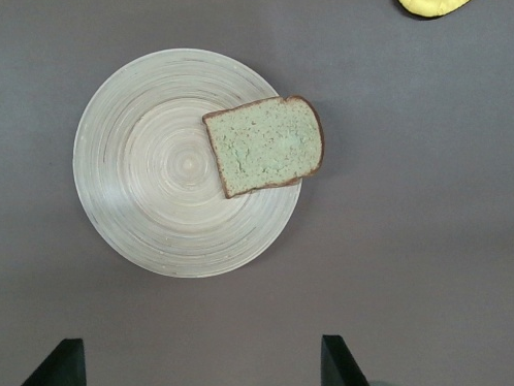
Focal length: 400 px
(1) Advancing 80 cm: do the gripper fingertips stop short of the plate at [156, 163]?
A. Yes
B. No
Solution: B. No
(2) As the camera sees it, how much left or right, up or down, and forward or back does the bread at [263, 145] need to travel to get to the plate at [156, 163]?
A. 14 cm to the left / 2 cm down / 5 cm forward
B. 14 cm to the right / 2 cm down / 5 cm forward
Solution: A. 14 cm to the left / 2 cm down / 5 cm forward
